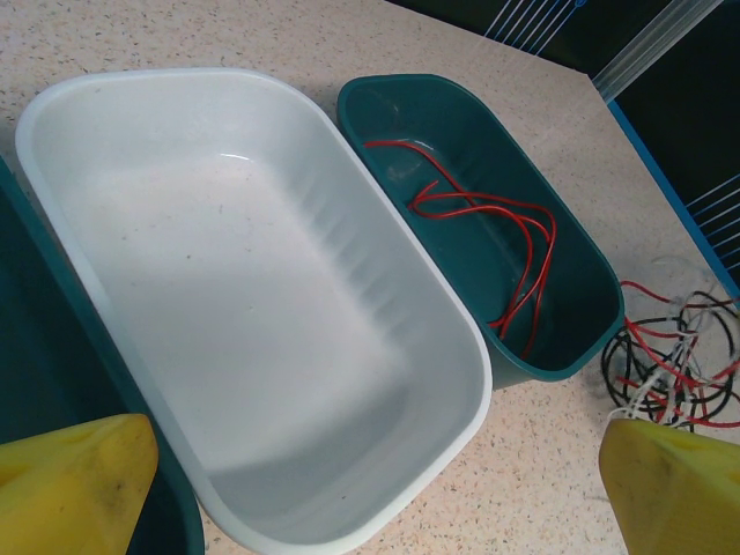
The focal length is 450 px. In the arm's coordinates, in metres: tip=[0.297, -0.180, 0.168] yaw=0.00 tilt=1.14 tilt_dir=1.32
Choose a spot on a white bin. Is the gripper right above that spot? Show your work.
White bin: at (232, 301)
Spot straight below the gripper: (218, 517)
Gap right in the picture ≈ -0.014 m (measured parallel to the ground, though from here the point appears right of the landing spot)
Gap up in the picture ≈ 0.110 m
Picture right, in the arm's axes = (cos(yaw), sin(yaw)) = (cos(0.00), sin(0.00)) = (1.000, 0.000)
Picture up, in the arm's axes = (-sin(yaw), cos(yaw)) = (0.000, 1.000)
Move = gap right · picture right + gap up · picture up = -0.014 · (1.000, 0.000) + 0.110 · (0.000, 1.000) = (-0.014, 0.110) m
Goal = tip + move = (0.297, -0.180) + (-0.014, 0.110) = (0.283, -0.070) m
Distance to move = √((-0.014)² + 0.110²) = 0.111 m
Lined up (within 0.02 m)? 0.111 ≥ 0.02, so no
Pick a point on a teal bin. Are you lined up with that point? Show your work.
Teal bin: at (416, 116)
Spot straight below the gripper: (218, 517)
Gap right in the picture ≈ 0.100 m
Gap up in the picture ≈ 0.312 m
Picture right, in the arm's axes = (cos(yaw), sin(yaw)) = (cos(0.00), sin(0.00)) = (1.000, 0.000)
Picture up, in the arm's axes = (-sin(yaw), cos(yaw)) = (0.000, 1.000)
Move = gap right · picture right + gap up · picture up = 0.100 · (1.000, 0.000) + 0.312 · (0.000, 1.000) = (0.100, 0.312) m
Goal = tip + move = (0.297, -0.180) + (0.100, 0.312) = (0.397, 0.132) m
Distance to move = √(0.100² + 0.312²) = 0.328 m
Lined up (within 0.02 m)? 0.328 ≥ 0.02, so no
